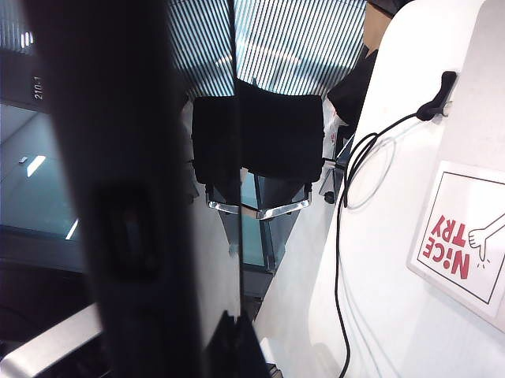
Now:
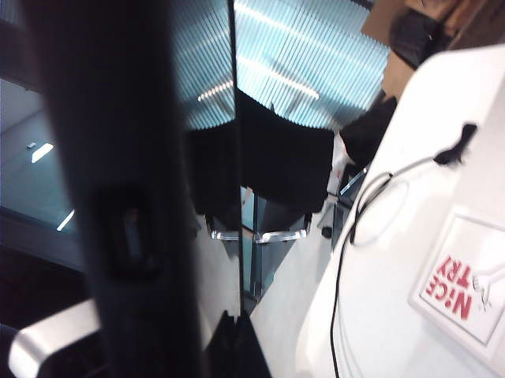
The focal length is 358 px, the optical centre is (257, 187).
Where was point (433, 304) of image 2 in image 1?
[431, 266]
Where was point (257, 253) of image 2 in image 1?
[265, 228]
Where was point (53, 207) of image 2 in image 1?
[57, 217]
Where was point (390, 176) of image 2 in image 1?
[376, 136]
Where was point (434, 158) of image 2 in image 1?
[417, 113]
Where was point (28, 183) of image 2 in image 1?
[27, 197]
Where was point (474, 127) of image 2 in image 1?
[454, 76]
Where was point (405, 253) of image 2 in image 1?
[400, 216]
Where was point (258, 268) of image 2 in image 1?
[268, 244]
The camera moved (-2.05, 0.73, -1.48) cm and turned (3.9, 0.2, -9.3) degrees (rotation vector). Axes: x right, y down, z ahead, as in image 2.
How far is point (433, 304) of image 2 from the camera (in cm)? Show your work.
Match in image 1: (431, 266)
Lens distortion: small
With the camera's turn undone = (431, 266) rotated by (-3.9, -0.2, 9.3) degrees = (416, 319)
Disparity in x = 416 − 433 = -17 px
Pixels from centre = 416 − 257 = 159 px
Depth = (focal length × move right − pixels from centre × move ahead) ÷ disparity = (358 × (-2.05) − 159 × (-1.48)) ÷ (-17) = (-733.9 − (-235.32)) ÷ (-17) = -498.58 ÷ (-17) = 29.3 cm
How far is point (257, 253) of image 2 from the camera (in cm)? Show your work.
Match in image 1: (265, 228)
Lens distortion: small
With the camera's turn undone = (265, 228) rotated by (-3.9, -0.2, 9.3) degrees = (255, 253)
Disparity in x = 255 − 257 = -2 px, too small to triangulate
Depth by eye ≈ 304.7 cm
